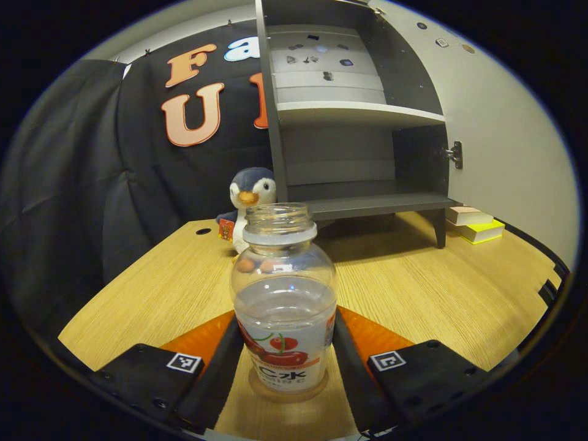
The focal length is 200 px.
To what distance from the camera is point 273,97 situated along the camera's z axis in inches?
9.62

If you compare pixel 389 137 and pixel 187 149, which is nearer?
pixel 389 137

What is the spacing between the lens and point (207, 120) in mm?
658

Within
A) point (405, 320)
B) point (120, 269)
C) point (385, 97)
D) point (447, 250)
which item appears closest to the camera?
point (405, 320)

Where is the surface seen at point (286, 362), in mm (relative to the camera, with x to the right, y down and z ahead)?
(-3, 100, 91)

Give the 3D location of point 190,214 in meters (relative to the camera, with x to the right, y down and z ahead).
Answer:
(-0.481, -0.036, 0.824)

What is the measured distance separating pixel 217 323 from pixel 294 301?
0.060 metres

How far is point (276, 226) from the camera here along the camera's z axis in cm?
9.9

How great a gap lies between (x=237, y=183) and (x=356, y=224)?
0.362 m

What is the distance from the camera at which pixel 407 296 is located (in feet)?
0.827

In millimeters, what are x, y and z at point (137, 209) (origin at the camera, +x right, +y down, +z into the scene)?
(-753, -63, 724)

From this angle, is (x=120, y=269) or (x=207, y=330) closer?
(x=207, y=330)

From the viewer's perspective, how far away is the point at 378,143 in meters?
0.518

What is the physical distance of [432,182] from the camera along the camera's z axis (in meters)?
0.363

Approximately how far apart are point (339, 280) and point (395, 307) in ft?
0.395

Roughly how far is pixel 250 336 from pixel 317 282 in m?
0.054

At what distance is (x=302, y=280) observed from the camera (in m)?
0.098

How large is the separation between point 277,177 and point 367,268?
0.252 metres

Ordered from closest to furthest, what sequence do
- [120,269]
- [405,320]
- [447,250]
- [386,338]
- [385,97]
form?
[386,338]
[405,320]
[447,250]
[385,97]
[120,269]

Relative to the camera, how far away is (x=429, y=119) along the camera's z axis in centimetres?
25.7

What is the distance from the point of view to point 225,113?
25.57 inches

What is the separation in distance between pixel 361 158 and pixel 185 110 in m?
0.755

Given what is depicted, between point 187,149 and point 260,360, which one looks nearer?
point 260,360
